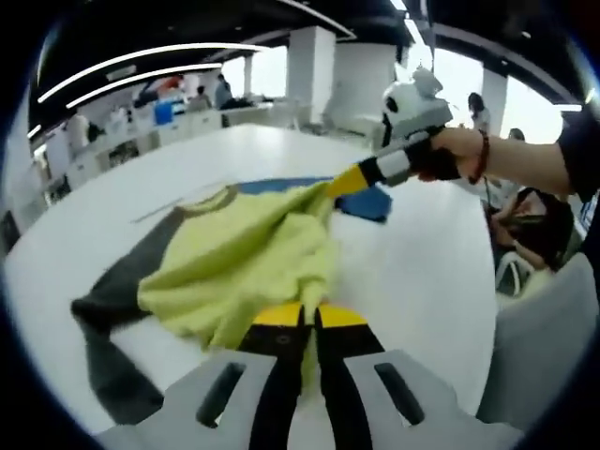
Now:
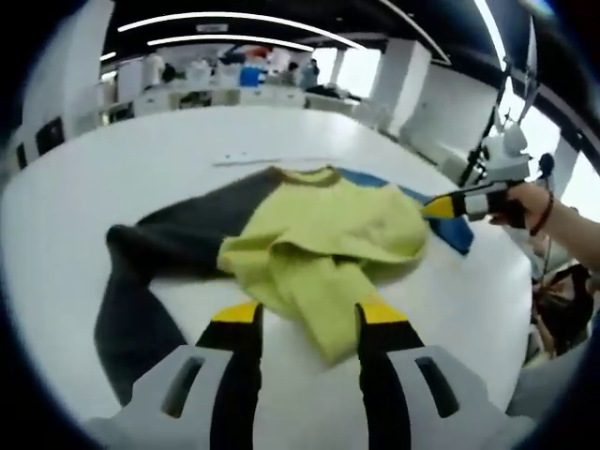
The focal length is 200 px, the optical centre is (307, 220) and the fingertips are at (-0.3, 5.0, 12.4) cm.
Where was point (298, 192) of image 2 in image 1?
[198, 222]
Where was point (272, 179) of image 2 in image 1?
[175, 219]
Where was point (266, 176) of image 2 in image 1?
[170, 218]
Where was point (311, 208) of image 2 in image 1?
[211, 233]
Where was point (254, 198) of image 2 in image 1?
[163, 241]
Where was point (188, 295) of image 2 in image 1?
[135, 338]
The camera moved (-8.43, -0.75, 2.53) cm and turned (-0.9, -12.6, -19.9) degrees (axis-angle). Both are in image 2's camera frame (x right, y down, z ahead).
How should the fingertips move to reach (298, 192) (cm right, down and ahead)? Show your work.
Same point in image 1: (198, 222)
Lens distortion: too large to triangulate
Depth ≈ 27.7 cm
Right of the camera = (x - centre x) · depth / focal length = (298 - 307) · 27.7 / 200 = -1.2 cm
Down from the camera = (y - centre y) · depth / focal length = (192 - 220) · 27.7 / 200 = -3.9 cm
From the fingertips = (right, down, depth) - fingertips = (-1.2, -3.9, 27.7) - (-0.3, 5.0, 12.4) = (-0.9, -8.9, 15.3) cm
If I closed now, would that point be between the fingertips? no
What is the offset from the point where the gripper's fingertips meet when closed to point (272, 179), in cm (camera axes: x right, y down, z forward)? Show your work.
Same point in image 1: (175, 219)
Lens distortion: too large to triangulate
Depth ≈ 28.9 cm
Right of the camera ≈ -5.2 cm
Down from the camera ≈ -6.1 cm
From the fingertips = (right, down, depth) - fingertips = (-5.2, -6.1, 28.9) - (-0.3, 5.0, 12.4) = (-4.9, -11.1, 16.5) cm
If I closed now, would that point be between the fingertips? no
